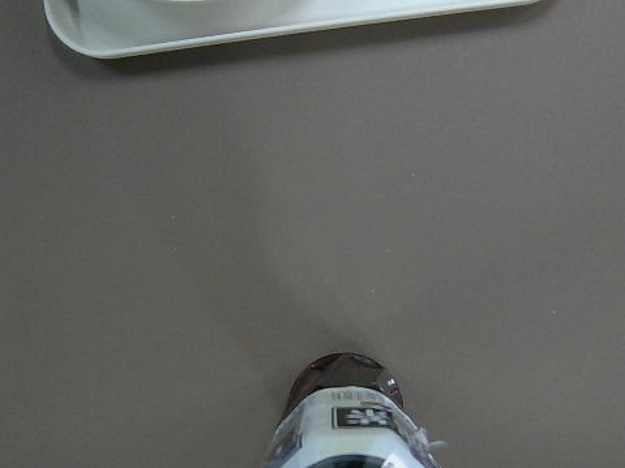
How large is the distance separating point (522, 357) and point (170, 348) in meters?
0.201

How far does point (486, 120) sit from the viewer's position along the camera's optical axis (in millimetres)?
348

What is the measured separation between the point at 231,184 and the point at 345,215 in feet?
0.224

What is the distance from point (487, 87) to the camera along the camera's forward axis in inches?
13.75

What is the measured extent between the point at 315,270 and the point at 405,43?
142 mm

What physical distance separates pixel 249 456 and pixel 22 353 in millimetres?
145

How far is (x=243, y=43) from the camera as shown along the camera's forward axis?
0.357m

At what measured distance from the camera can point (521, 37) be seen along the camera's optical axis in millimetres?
350

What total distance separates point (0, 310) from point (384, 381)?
0.738 ft

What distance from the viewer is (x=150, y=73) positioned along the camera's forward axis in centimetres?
35.9

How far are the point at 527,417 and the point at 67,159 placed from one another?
11.98 inches

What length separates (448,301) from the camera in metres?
0.342

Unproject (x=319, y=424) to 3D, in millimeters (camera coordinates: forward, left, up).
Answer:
(195, -2, -62)

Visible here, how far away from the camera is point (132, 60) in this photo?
14.15 inches

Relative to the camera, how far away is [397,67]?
13.87 inches

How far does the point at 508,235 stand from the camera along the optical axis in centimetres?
34.3

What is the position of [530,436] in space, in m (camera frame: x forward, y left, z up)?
(0.335, -0.123, -0.114)

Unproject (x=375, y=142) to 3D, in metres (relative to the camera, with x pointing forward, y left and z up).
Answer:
(0.350, -0.036, 0.053)
